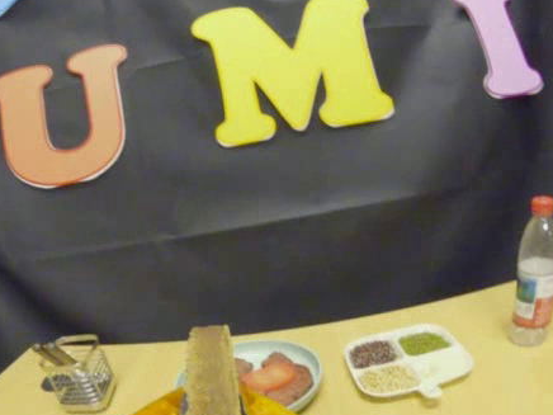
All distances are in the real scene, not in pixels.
A straight line from pixel (534, 217) to pixel (102, 27) would be 0.863 m long.
Seen from the camera, pixel (480, 352) lies at a depth of 0.500 m.
Pixel (10, 18) has a depth from the camera of 0.684 m.
By my estimate, pixel (154, 328) is 0.793 m from the camera.
